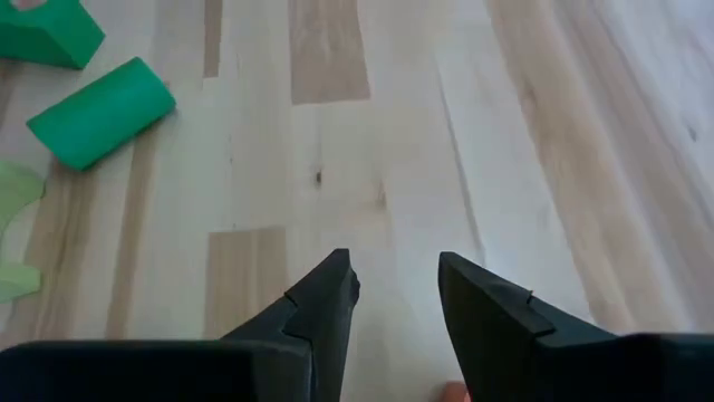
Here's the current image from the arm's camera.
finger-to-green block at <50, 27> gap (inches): 9.0
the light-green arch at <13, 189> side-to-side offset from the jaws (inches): left: 7.0
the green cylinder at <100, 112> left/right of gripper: left
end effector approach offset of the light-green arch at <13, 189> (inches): 2.6
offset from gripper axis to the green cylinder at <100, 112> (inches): left: 5.5; up: 1.4
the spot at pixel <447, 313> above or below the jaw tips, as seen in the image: below
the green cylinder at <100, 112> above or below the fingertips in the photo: above
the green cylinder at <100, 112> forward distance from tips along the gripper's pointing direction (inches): 3.4
